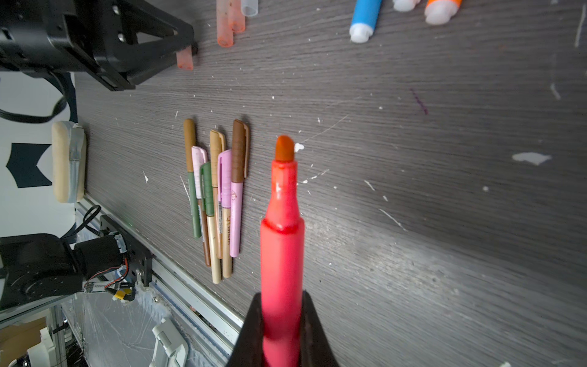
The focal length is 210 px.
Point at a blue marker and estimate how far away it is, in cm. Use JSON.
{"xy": [365, 16], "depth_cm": 12.7}
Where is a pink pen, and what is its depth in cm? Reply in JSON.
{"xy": [225, 157], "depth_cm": 21.0}
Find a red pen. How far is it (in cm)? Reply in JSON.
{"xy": [282, 224], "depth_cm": 6.3}
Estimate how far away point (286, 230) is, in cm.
6.3
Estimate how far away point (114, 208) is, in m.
0.419
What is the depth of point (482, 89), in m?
0.112
